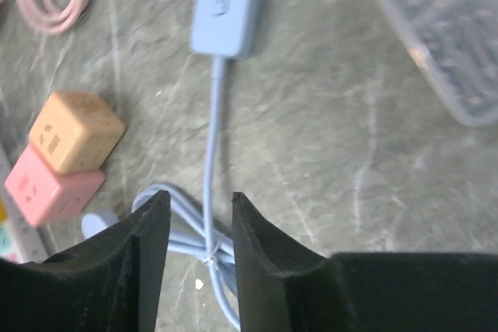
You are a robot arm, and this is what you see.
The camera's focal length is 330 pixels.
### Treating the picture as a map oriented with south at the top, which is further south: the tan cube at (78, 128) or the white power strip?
The tan cube

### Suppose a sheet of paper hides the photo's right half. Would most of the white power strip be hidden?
No

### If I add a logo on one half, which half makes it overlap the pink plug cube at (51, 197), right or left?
Left

